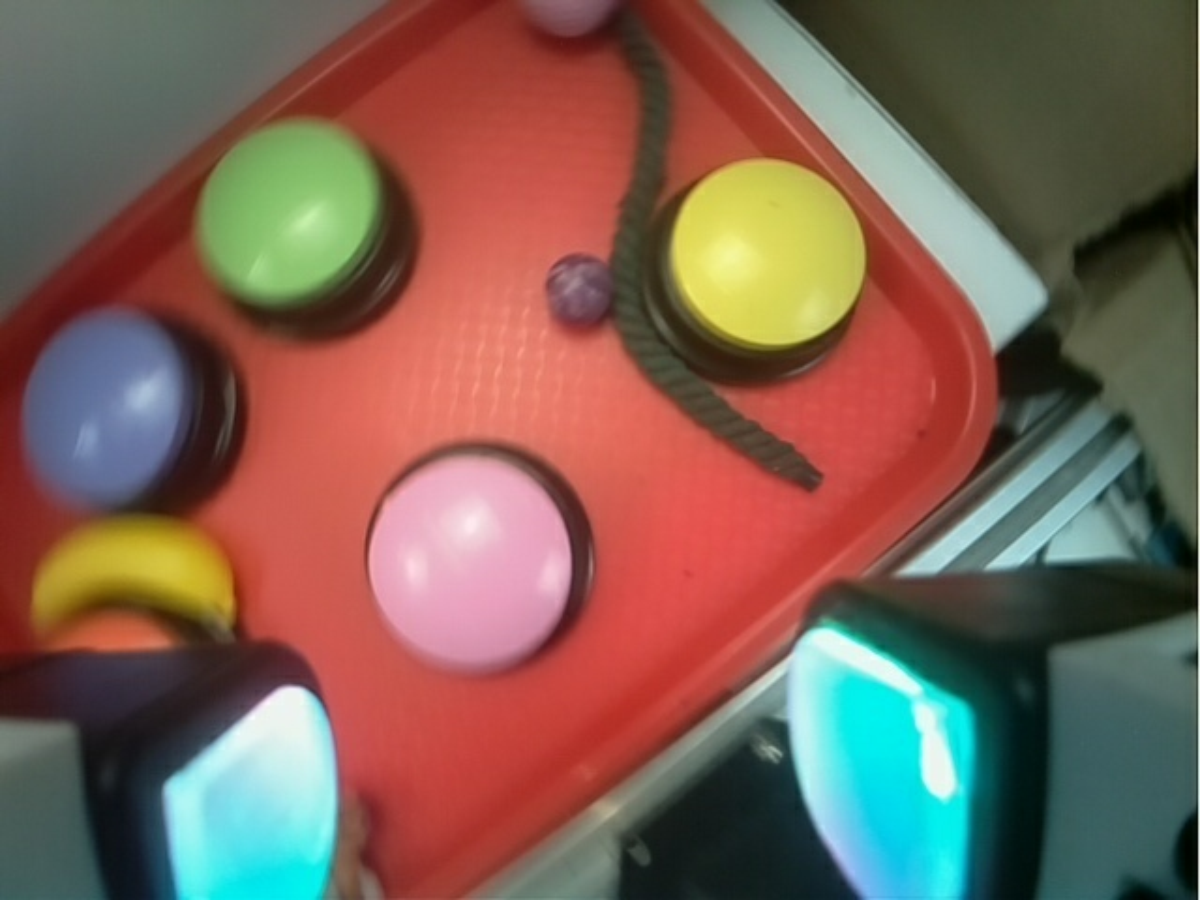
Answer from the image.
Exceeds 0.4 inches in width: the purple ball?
yes

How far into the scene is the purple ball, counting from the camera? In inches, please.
9.3 inches

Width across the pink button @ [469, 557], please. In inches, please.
2.8 inches

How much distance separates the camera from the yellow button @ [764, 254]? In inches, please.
8.4 inches

